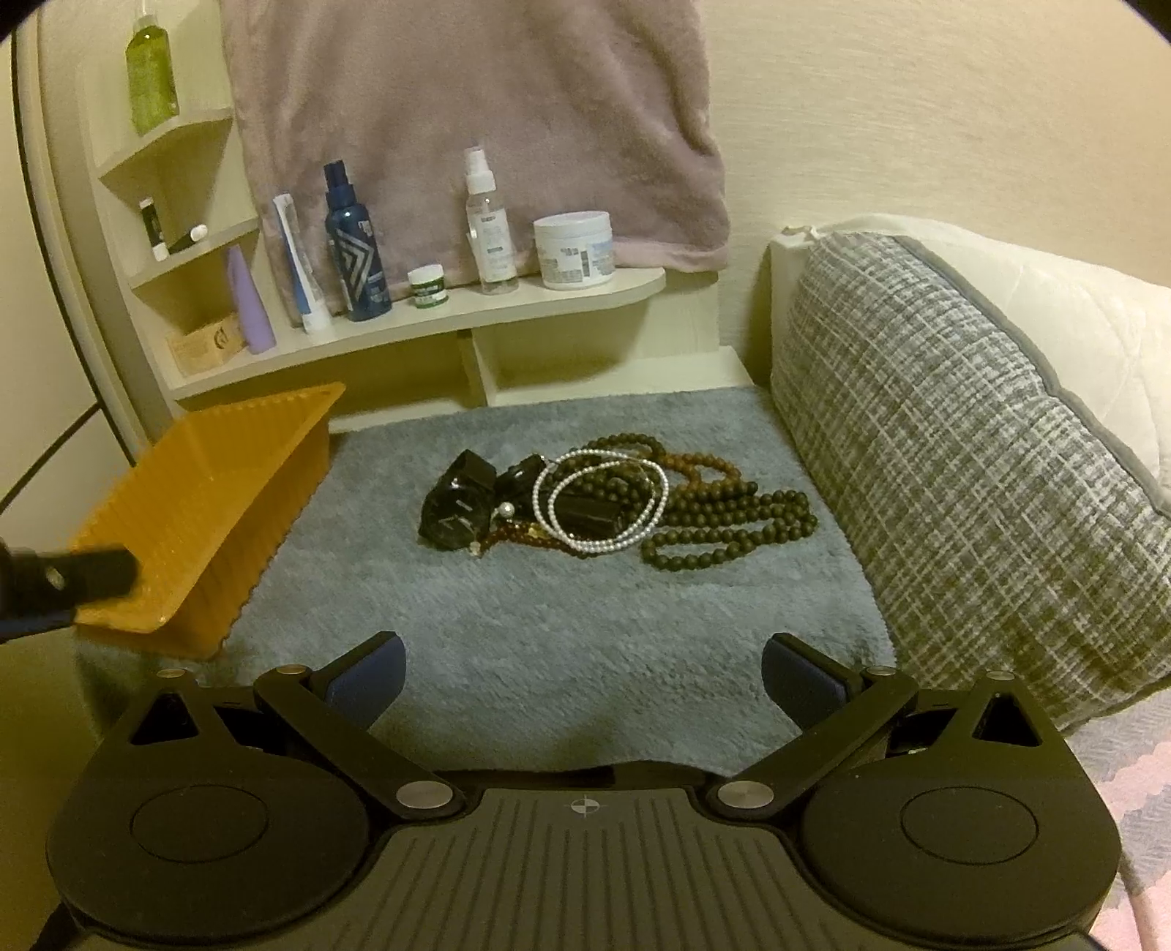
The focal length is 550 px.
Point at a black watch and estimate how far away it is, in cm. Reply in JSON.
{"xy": [457, 510], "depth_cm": 33.1}
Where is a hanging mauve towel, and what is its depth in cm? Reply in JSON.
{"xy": [474, 133], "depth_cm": 38.7}
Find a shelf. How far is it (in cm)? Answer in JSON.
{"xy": [440, 323], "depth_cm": 42.1}
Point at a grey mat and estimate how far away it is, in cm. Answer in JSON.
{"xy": [558, 644], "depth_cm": 27.6}
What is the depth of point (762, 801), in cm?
5.5
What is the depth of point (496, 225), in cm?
40.7
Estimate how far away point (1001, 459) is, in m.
0.212
